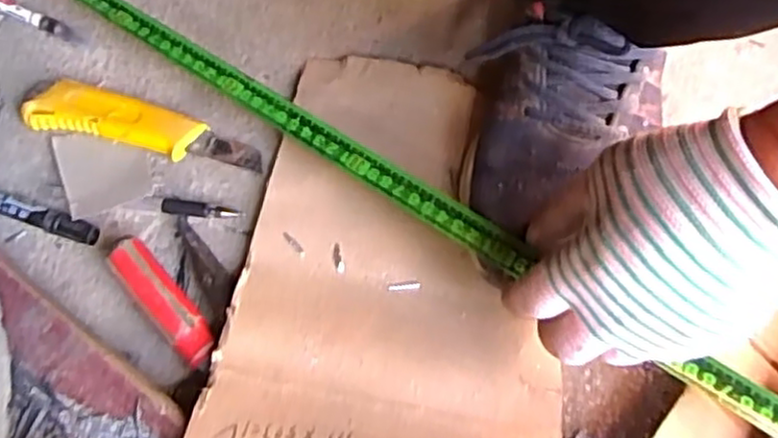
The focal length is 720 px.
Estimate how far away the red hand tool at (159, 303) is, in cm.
41.9
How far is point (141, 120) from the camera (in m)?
0.478
